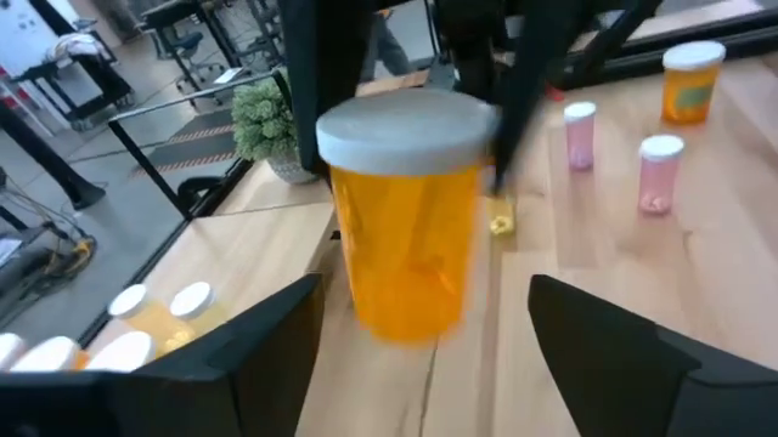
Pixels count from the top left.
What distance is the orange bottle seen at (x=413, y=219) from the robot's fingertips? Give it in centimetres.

2.8 centimetres

